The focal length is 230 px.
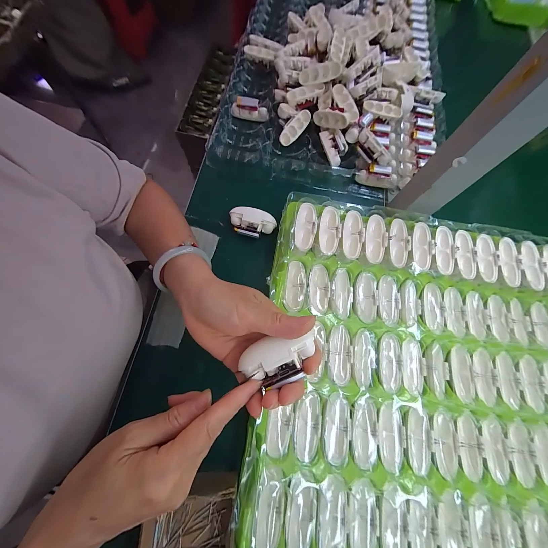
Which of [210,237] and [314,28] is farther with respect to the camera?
[314,28]

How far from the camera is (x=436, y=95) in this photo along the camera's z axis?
0.398 m

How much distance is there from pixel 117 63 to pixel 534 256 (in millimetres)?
1956

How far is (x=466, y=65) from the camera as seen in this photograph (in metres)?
0.672

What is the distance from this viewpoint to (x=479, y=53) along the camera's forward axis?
64.5 centimetres

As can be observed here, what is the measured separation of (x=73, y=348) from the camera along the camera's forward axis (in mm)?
190

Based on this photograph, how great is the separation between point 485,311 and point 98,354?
45.6 cm

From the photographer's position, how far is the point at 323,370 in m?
0.264

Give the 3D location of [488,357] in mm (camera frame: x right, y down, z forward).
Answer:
(270, 104, 289)

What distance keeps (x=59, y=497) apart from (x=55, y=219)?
182 millimetres

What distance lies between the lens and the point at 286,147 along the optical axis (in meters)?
0.376

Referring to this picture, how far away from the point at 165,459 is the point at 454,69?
1.089m

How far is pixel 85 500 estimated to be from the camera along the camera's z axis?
0.437ft

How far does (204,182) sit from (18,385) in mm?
304

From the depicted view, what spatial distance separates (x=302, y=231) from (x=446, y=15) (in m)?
0.835

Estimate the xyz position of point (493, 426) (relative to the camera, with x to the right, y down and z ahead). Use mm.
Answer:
(250, 173, 263)

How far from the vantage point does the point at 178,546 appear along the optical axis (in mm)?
221

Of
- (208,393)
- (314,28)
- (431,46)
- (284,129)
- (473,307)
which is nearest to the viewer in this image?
(208,393)

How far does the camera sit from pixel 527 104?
178mm

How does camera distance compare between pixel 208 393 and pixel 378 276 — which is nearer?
pixel 208 393

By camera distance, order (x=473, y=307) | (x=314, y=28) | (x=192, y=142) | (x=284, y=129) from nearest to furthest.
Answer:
(x=473, y=307), (x=284, y=129), (x=314, y=28), (x=192, y=142)

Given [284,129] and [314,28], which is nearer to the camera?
[284,129]

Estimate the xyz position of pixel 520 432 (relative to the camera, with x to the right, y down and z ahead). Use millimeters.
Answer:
(283, 181, 264)
